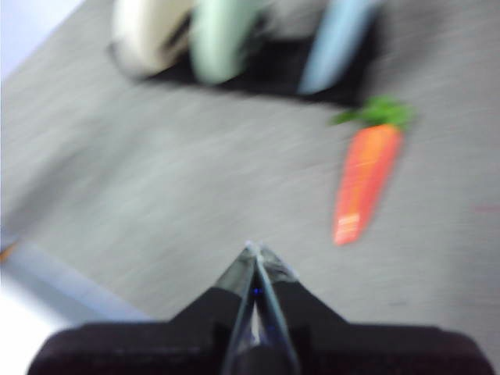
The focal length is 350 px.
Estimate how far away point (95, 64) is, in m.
0.71
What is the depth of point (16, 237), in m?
0.51
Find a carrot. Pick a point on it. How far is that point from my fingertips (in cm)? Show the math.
Where the fingertips would meet: at (255, 254), depth ≈ 13.4 cm
Carrot: at (376, 144), depth ≈ 38.2 cm
Ahead = object depth − fingertip depth = 38.2 − 13.4 = 24.8 cm
Right of the fingertips ≈ 13.0 cm
Down from the fingertips ≈ -7.1 cm
Straight-line distance = √(ahead² + right² + down²) = √(24.8² + 13.0² + (-7.1)²) = 28.9 cm
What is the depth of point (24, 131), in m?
0.65
